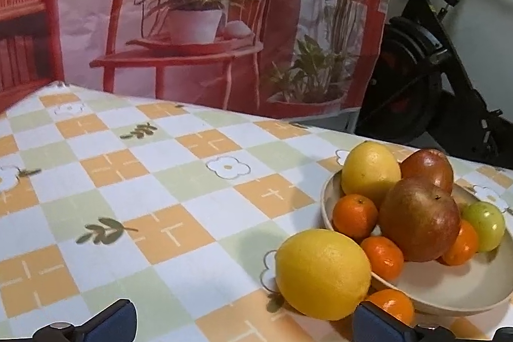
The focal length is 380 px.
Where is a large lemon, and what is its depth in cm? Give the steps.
Position in the image: (322, 270)
Edge pixels: (276, 274), (370, 274)
Size in pixels = 370 - 276 = 94 px
Physical size ≈ 5.9 cm
Distance from the camera = focal length · physical size / size in pixels = 380 · 5.9 / 94 = 23.9 cm
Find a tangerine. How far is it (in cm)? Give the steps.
Position in the image: (353, 213)
Edge pixels: (334, 206), (375, 226)
Size in pixels = √((375 - 334)² + (226 - 206)²) = 46 px
Physical size ≈ 3.7 cm
Distance from the camera = focal length · physical size / size in pixels = 380 · 3.7 / 46 = 30.6 cm
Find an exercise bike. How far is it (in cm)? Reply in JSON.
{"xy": [407, 103], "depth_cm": 125.6}
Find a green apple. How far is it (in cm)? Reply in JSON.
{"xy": [485, 217], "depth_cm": 29.3}
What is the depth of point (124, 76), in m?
0.79
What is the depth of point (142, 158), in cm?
37.5
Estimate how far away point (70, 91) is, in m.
0.51
